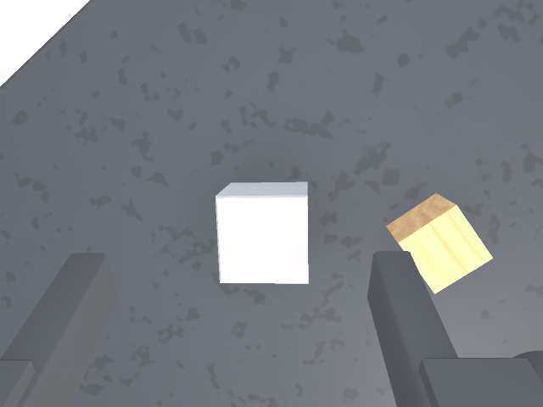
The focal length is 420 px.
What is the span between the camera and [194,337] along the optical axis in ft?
0.690

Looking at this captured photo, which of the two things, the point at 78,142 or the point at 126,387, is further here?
the point at 126,387

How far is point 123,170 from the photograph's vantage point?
0.196 m

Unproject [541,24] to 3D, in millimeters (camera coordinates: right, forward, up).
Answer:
(109, 170, 72)

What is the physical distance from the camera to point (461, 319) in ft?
0.648

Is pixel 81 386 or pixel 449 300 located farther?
pixel 81 386

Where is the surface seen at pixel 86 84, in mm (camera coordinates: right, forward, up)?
(-83, 190, 53)

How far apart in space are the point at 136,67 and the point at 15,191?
0.085 meters

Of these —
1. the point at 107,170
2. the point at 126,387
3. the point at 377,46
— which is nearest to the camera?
the point at 377,46

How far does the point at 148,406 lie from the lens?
22.0cm

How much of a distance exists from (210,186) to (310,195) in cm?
4.6

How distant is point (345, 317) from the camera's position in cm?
20.2

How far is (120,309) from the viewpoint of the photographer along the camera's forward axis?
21.0 cm

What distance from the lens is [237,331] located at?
208 millimetres

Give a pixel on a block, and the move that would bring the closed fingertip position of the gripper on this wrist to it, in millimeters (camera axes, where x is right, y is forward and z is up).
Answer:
[263,232], offset (6, 36, 10)

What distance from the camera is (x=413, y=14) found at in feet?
0.568

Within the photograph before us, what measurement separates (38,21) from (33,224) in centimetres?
114.9
